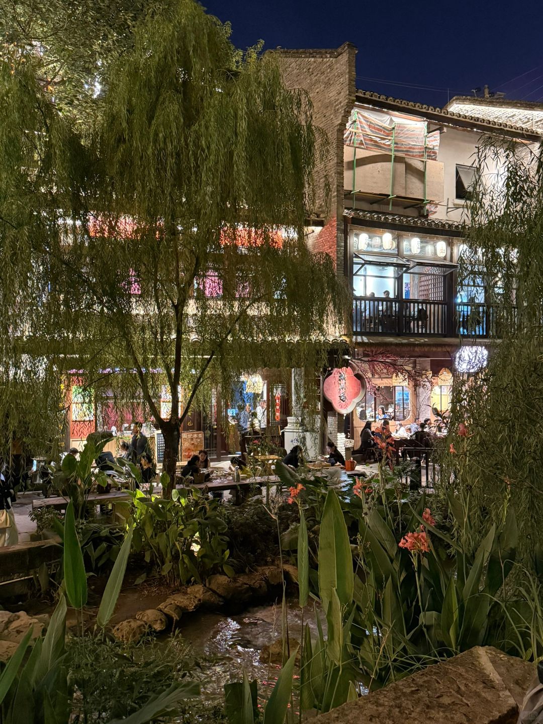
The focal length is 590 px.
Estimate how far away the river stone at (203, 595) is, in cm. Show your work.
Endpoints: (188, 587), (219, 609)
Physical size: about 38.6 cm
Size in the image = sqrt((219 - 188)^2 + (609 - 587)^2) = 38 px
Depth = focal length * physical size / size in the image = 590 * 38.6 / 38 = 599.3 cm
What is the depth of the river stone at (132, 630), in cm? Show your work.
Endpoints: (112, 630), (147, 630)
Physical size: about 30.4 cm
Size in the image = 147 - 112 = 35 px
Depth = focal length * physical size / size in the image = 590 * 30.4 / 35 = 512.5 cm
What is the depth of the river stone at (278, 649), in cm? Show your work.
Endpoints: (262, 662), (296, 639)
Physical size: about 33.2 cm
Size in the image = sqrt((296 - 262)^2 + (662 - 639)^2) = 41 px
Depth = focal length * physical size / size in the image = 590 * 33.2 / 41 = 477.8 cm
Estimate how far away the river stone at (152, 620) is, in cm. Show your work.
Endpoints: (139, 612), (165, 630)
Physical size: about 28.6 cm
Size in the image = sqrt((165 - 139)^2 + (630 - 612)^2) = 32 px
Depth = focal length * physical size / size in the image = 590 * 28.6 / 32 = 527.3 cm
